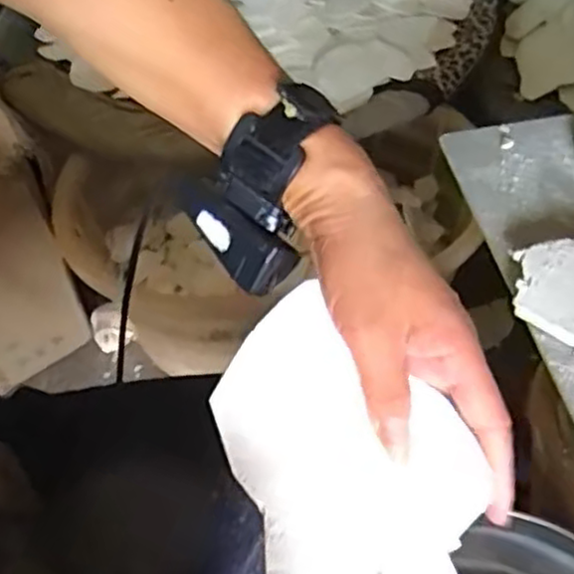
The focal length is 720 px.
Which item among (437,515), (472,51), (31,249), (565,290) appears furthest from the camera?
(472,51)

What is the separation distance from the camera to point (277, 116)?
12.45 inches

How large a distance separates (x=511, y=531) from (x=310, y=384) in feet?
1.080

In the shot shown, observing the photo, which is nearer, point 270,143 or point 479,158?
point 270,143

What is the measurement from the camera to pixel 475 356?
0.314 metres

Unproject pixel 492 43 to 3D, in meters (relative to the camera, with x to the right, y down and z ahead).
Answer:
(0.334, -0.395, 1.122)

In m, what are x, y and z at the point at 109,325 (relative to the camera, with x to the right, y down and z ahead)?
(-0.279, 0.058, 1.164)

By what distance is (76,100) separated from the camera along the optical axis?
112.7 centimetres

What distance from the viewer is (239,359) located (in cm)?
35.2

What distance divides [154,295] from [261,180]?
1.889 ft

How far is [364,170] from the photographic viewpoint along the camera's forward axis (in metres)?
0.321

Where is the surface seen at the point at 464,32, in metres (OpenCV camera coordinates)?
(0.288, -0.413, 1.124)

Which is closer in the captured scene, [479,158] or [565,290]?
[565,290]

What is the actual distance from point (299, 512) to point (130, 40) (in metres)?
0.224

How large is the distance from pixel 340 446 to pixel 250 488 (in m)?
0.044

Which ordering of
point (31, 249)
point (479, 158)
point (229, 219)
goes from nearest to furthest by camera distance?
1. point (229, 219)
2. point (479, 158)
3. point (31, 249)

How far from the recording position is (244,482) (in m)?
0.331

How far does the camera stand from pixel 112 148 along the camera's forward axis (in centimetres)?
106.5

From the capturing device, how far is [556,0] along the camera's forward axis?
1.116m

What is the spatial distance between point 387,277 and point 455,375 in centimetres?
5.3

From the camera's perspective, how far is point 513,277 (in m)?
0.473

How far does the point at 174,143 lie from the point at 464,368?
793mm

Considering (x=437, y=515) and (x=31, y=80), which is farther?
(x=31, y=80)
